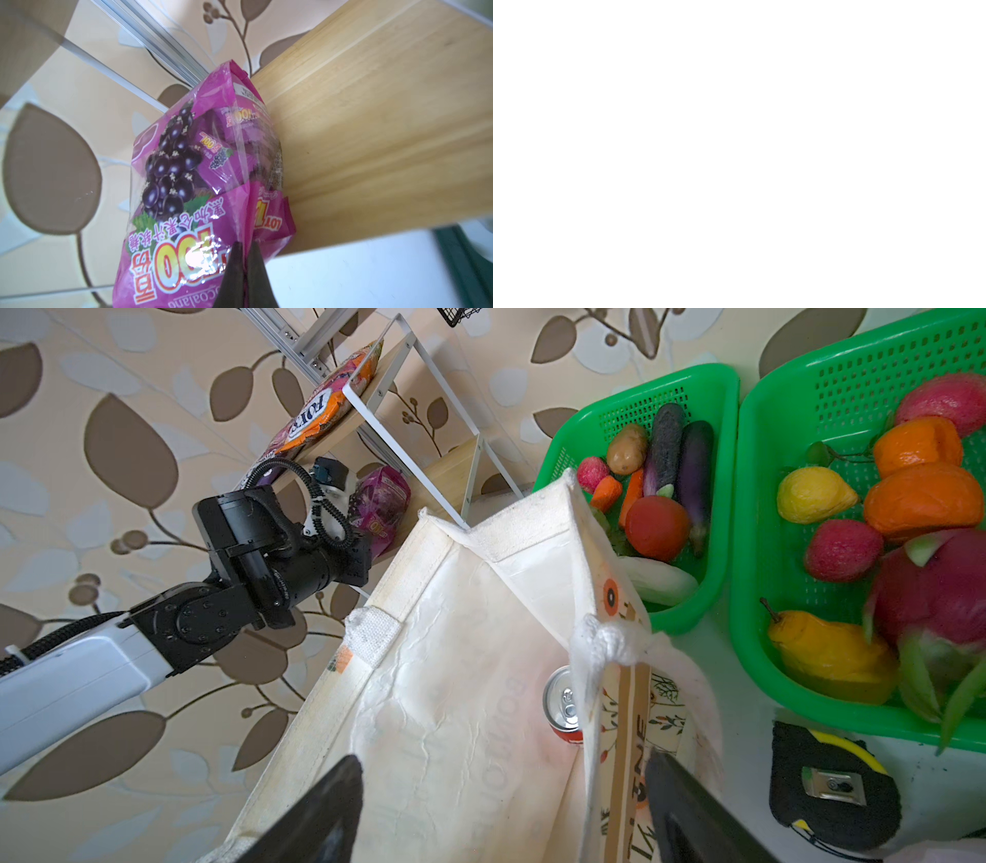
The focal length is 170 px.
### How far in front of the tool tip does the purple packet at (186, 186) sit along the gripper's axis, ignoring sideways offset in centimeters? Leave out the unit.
2.4

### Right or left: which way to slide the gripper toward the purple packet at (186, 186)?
left

